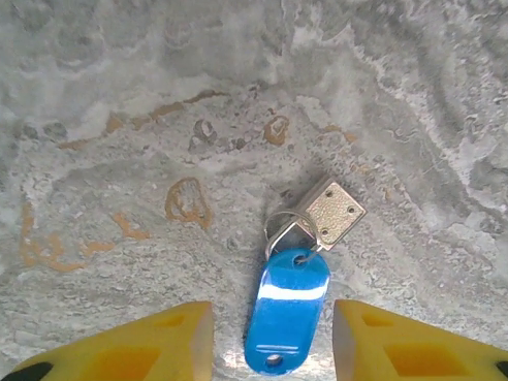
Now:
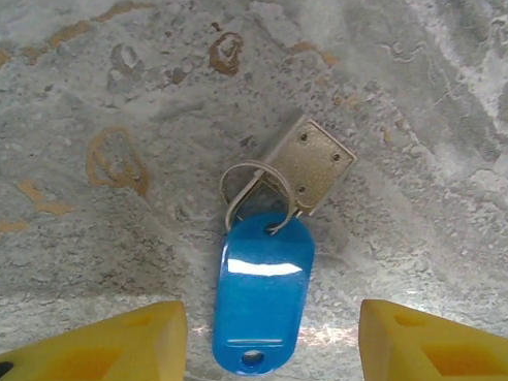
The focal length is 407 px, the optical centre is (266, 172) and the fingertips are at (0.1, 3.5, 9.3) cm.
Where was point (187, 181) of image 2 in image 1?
[238, 220]
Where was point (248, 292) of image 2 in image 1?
[277, 307]
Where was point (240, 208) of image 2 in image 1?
[277, 243]
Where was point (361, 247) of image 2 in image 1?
[364, 277]
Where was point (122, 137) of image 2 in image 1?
[194, 185]
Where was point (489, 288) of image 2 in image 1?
[460, 315]
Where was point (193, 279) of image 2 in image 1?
[234, 295]
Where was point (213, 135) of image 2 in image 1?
[261, 187]
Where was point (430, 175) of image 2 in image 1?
[417, 225]
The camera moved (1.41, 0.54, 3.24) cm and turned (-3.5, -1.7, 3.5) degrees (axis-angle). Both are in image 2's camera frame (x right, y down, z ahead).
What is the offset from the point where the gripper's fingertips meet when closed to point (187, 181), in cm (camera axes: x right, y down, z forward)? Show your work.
Match in image 1: (238, 220)
Lens distortion: small
With the camera's turn undone = (238, 220) rotated by (3.5, 1.7, -3.5) degrees = (252, 196)
Shift in x = 252 - 187 = 65 px
Pixels from centre = 252 - 266 = -14 px
Depth = (focal length * move right - pixels from centre * move ahead) / shift = (407 * 1.41 - (-14) * 3.24) / 65 = (573.87 - (-45.36)) / 65 = 619.23 / 65 = 9.5 cm
Right of the camera = (x - centre x) * depth / focal length = (187 - 266) * 9.5 / 407 = -1.8 cm
Down from the camera = (y - centre y) * depth / focal length = (181 - 172) * 9.5 / 407 = 0.2 cm
From the fingertips = (right, down, depth) - fingertips = (-1.8, 0.2, 9.5) - (0.1, 3.5, 9.3) = (-1.9, -3.3, 0.2) cm
Would the fingertips close on that exact spot? no
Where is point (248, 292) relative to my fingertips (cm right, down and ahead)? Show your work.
Match in image 1: (277, 307)
Lens distortion: small
With the camera's turn undone = (277, 307) rotated by (3.5, 1.7, -3.5) degrees = (296, 279)
Shift in x = 296 - 248 = 48 px
Pixels from centre = 296 - 266 = 30 px
Depth = (focal length * move right - pixels from centre * move ahead) / shift = (407 * 1.41 - 30 * 3.24) / 48 = (573.87 - 97.2) / 48 = 476.67 / 48 = 9.9 cm
Right of the camera = (x - centre x) * depth / focal length = (248 - 266) * 9.9 / 407 = -0.4 cm
Down from the camera = (y - centre y) * depth / focal length = (292 - 172) * 9.9 / 407 = 2.9 cm
From the fingertips = (right, down, depth) - fingertips = (-0.4, 2.9, 9.9) - (0.1, 3.5, 9.3) = (-0.5, -0.6, 0.6) cm
Would the fingertips close on that exact spot? maybe
